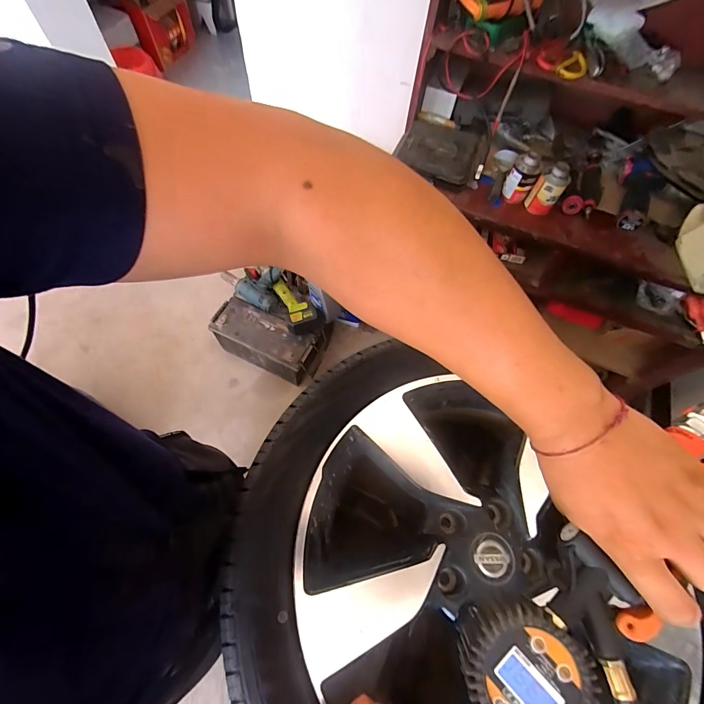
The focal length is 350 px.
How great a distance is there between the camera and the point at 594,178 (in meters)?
0.898

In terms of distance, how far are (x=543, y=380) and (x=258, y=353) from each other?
48.71 inches

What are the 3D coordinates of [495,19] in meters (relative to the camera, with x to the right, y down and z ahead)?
(0.306, -0.710, 0.757)

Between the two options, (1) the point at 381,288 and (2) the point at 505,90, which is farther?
(2) the point at 505,90

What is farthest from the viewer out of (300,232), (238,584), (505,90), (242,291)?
(242,291)

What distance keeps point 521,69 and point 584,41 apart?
0.564 feet

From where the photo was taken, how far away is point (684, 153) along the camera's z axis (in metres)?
0.658

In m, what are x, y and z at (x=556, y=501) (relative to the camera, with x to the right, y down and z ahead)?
(0.146, 0.106, 0.252)

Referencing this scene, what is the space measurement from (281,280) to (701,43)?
1.275 m

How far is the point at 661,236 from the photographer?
860 mm

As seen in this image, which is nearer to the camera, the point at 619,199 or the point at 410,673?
the point at 410,673

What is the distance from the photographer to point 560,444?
24.0 cm

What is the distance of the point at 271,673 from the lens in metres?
0.370

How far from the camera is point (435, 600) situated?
43.5cm

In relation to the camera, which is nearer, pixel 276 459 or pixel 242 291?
pixel 276 459

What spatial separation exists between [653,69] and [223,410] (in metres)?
1.648

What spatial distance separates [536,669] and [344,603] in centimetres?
24.5

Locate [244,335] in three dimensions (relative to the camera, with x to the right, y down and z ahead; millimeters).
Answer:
(-402, -62, 1318)

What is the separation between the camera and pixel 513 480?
1.600 ft

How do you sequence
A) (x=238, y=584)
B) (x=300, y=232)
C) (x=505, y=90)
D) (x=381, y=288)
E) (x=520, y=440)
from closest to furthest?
(x=300, y=232)
(x=381, y=288)
(x=238, y=584)
(x=520, y=440)
(x=505, y=90)

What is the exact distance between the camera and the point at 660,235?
86.1cm

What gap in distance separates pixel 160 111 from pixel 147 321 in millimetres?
1721

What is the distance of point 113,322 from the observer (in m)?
1.666
